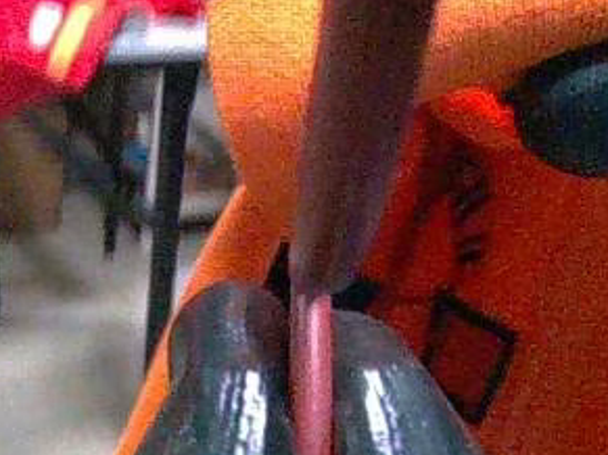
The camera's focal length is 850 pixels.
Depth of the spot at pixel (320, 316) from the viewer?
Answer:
0.081 m
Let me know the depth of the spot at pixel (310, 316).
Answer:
0.081 m
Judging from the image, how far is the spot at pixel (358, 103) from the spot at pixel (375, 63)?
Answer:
0.003 m
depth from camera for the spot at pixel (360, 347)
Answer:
0.080 m
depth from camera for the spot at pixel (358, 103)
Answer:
0.066 m
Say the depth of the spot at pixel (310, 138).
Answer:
0.069 m
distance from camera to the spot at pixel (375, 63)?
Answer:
0.065 m
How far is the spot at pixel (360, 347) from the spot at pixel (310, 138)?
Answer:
0.022 m
